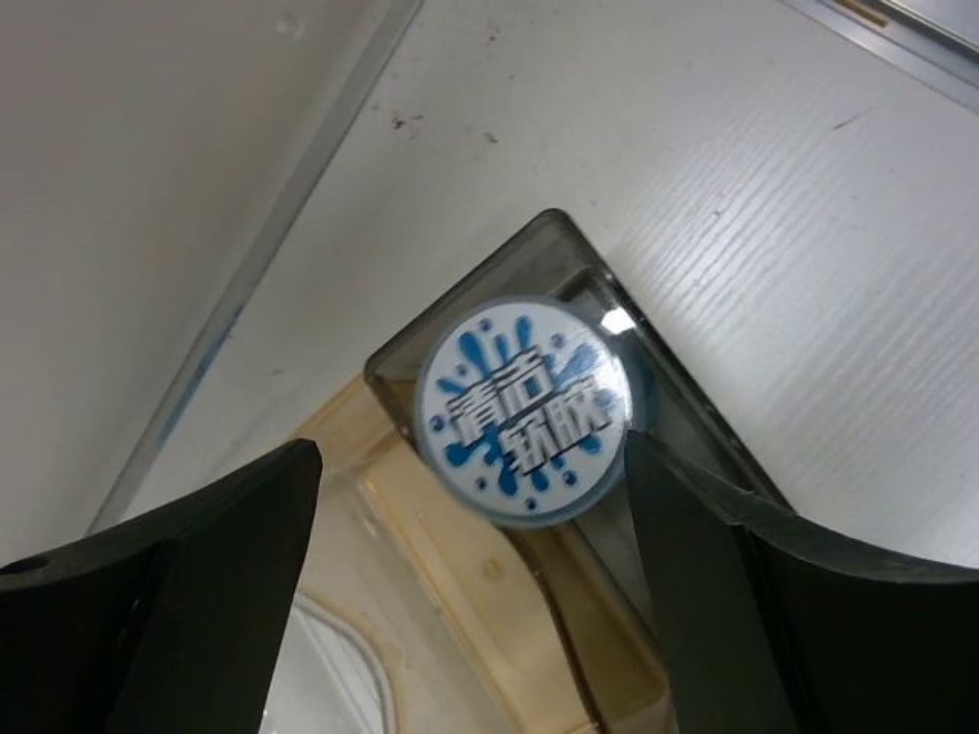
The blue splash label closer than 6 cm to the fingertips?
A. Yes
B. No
A.
